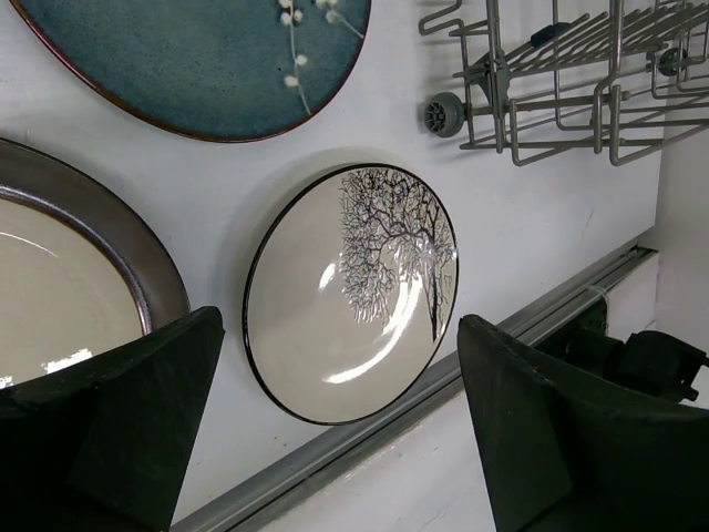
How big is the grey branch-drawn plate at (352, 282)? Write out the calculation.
Actual span ~ 21.1 cm
Edges: (291, 412), (410, 172)
Span in pixels = sqrt((410 - 291)**2 + (412 - 172)**2) = 268 px
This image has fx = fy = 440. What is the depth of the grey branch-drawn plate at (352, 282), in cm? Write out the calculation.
Distance from the camera = focal length * actual span / span in pixels = 440 * 21.1 / 268 = 34.6 cm
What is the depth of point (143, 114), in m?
0.228
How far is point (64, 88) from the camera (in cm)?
22.5
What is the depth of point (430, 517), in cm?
50.1
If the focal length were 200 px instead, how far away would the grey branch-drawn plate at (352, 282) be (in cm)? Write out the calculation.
Distance from the camera = focal length * actual span / span in pixels = 200 * 21.1 / 268 = 15.7 cm
